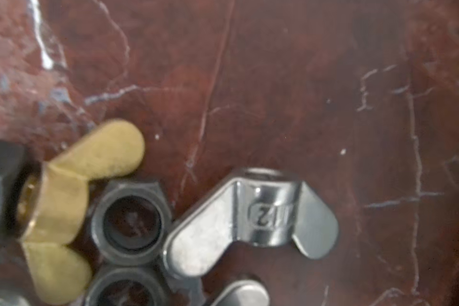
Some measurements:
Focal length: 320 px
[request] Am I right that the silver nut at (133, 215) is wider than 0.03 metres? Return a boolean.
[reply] false
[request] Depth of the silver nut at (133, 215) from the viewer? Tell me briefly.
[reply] Approximately 0.093 metres.
